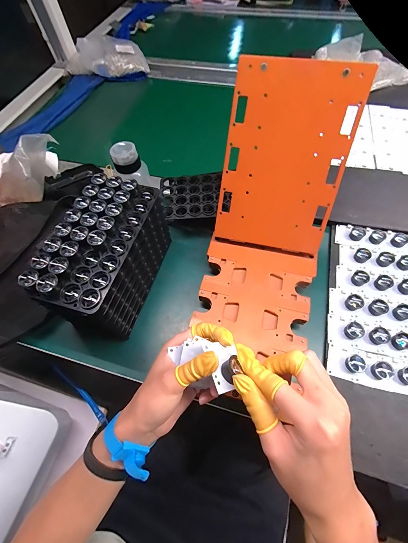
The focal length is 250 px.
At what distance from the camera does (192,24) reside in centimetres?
97.0

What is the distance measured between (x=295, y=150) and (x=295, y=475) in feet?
1.158

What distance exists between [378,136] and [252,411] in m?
0.627

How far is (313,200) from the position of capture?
348 millimetres

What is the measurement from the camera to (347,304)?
0.370 m

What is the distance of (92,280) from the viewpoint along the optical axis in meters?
0.286

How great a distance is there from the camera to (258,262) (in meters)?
0.389

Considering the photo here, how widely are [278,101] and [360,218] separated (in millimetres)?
257

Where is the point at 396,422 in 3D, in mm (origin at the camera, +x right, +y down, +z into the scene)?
(238, 187, 306)

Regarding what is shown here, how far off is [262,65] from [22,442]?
655 mm

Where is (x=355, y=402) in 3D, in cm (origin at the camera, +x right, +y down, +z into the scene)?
(19.5, 16.8, 31.8)

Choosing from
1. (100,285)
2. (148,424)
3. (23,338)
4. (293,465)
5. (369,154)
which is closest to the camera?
(293,465)

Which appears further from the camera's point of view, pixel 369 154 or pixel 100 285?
pixel 369 154

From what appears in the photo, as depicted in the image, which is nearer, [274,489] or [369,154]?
[274,489]

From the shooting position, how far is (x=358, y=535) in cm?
19.1

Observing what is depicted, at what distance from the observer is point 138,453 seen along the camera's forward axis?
252mm

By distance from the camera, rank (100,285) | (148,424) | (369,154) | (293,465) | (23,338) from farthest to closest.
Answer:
(369,154), (23,338), (100,285), (148,424), (293,465)

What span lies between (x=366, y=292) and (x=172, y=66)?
2.824 ft

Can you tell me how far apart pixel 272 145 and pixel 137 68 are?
652 millimetres

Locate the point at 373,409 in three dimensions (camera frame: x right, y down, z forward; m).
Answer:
(0.214, 0.176, 0.313)

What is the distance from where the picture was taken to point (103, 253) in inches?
11.90

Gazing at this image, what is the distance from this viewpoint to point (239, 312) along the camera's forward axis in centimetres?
35.2

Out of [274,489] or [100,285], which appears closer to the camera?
[100,285]
